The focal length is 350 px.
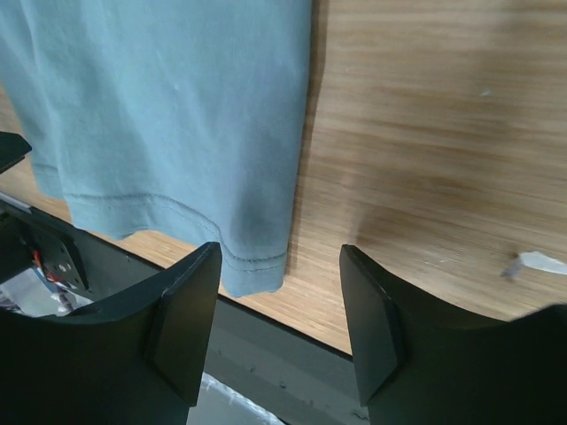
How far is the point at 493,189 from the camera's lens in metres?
0.112

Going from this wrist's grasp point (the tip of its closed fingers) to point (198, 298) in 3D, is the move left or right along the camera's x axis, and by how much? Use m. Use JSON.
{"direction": "left", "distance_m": 0.026}

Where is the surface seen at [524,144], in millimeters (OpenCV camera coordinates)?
(70, -20, 101)

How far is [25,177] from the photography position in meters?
0.323

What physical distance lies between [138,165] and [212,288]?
0.318 ft

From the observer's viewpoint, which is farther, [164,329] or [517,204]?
[517,204]

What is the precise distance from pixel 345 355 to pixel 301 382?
0.052m

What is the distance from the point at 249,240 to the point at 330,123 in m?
0.067

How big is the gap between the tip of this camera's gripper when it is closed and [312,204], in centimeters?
2.7

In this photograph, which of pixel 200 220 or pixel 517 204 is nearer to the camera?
pixel 517 204

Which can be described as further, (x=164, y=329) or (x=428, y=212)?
(x=428, y=212)

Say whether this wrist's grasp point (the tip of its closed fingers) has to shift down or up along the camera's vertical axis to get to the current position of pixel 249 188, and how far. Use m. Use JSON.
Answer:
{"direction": "up", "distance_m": 0.028}

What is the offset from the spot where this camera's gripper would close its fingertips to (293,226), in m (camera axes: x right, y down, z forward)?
(0.007, -0.011, 0.018)

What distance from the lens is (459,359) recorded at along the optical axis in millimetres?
50

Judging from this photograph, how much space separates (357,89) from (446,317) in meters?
0.080

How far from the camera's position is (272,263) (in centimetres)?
17.1

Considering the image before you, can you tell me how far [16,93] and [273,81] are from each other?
21.3cm

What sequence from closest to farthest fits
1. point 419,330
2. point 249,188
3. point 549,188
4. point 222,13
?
point 419,330, point 549,188, point 222,13, point 249,188

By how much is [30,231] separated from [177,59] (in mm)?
318

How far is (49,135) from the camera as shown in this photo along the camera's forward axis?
0.237 metres

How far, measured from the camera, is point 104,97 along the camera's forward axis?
0.582 ft

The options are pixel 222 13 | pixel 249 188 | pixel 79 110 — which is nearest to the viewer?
pixel 222 13

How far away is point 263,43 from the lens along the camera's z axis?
120 mm

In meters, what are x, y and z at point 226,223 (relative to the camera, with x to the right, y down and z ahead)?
(-0.028, 0.006, 0.169)

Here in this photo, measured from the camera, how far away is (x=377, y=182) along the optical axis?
0.434ft

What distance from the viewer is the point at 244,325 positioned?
9.24 inches

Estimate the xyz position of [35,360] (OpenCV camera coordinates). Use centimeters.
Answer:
(-3.3, 2.0, 4.5)
